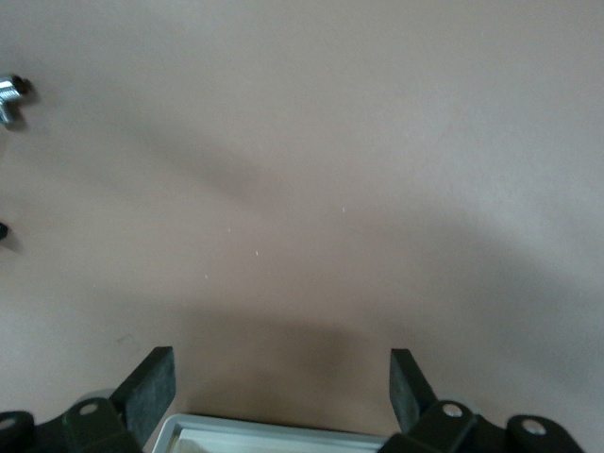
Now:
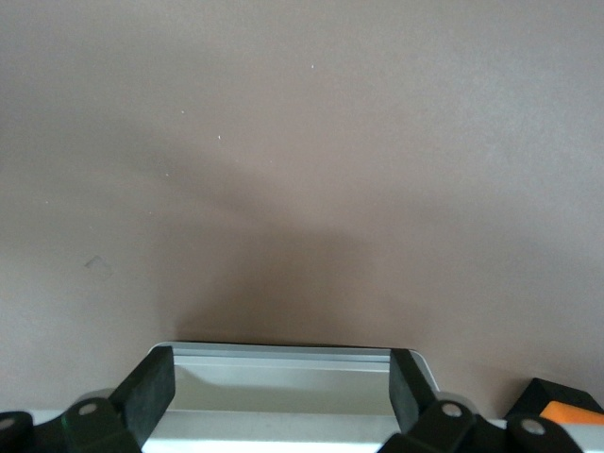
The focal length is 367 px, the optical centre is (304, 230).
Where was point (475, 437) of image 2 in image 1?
on the gripper
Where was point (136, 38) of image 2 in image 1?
[200, 168]
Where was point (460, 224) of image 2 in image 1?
[450, 340]
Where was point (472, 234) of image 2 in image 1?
[459, 350]
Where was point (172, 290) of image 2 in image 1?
[192, 369]
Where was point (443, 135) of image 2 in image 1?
[443, 271]
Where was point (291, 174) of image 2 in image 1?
[313, 287]
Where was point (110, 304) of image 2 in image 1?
hidden
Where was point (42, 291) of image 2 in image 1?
[72, 358]
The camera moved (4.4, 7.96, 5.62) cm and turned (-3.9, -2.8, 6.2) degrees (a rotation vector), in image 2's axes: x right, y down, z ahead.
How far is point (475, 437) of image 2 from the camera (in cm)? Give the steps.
Same point in image 1: it moves with the camera, so can't triangulate
Estimated depth ≈ 9.7 cm
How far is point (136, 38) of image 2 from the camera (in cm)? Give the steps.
Same point in image 1: (200, 168)
Lens distortion: small
With the camera's turn undone = (200, 168) rotated by (3.9, 2.8, -6.2) degrees = (211, 154)
Disparity in y = 154 − 38 = 116 px
Pixels from centre = 154 − 230 = -76 px
Depth = (focal length × move down − pixels from centre × move ahead) ÷ disparity = (367 × 7.96 − (-76) × 5.62) ÷ 116 = (2921.32 − (-427.12)) ÷ 116 = 3348.44 ÷ 116 = 28.9 cm
